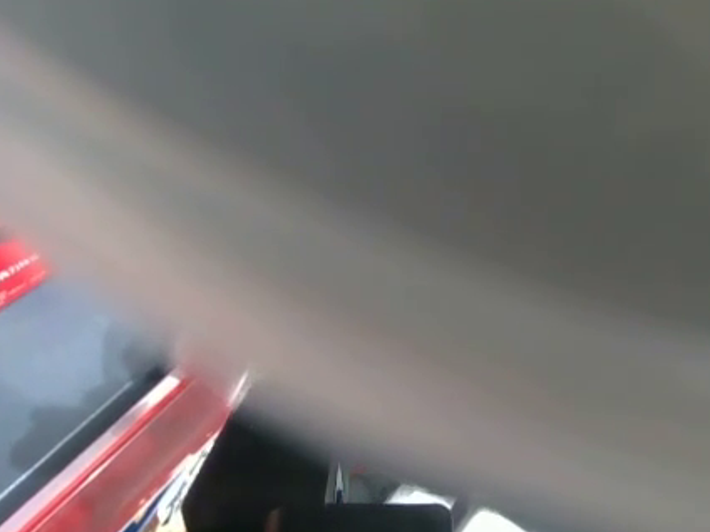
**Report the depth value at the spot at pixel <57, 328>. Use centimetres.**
22.3 centimetres.

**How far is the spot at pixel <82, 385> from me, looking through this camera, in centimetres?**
21.5 centimetres.

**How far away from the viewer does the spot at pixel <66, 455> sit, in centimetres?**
20.5 centimetres.

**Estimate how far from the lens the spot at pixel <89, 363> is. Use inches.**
8.6 inches.

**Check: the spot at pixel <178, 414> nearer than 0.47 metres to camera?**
Yes.

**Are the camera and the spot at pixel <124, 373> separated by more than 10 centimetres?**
Yes.

